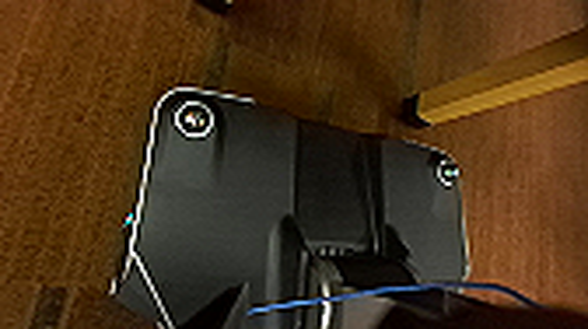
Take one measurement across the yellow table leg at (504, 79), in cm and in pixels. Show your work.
Physical span ≈ 10.0 cm
Edge pixels: (499, 65), (513, 100)
Span in pixels = sqrt((513 - 499)^2 + (100 - 65)^2) = 38 px
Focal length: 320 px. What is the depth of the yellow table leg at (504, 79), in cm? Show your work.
Depth = focal length * physical span / span in pixels = 320 * 10.0 / 38 = 84.2 cm
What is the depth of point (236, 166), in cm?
49.9
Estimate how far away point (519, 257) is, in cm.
129.7
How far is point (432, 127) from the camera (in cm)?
113.6
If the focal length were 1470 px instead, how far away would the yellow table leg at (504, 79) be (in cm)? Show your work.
Depth = focal length * physical span / span in pixels = 1470 * 10.0 / 38 = 386.8 cm
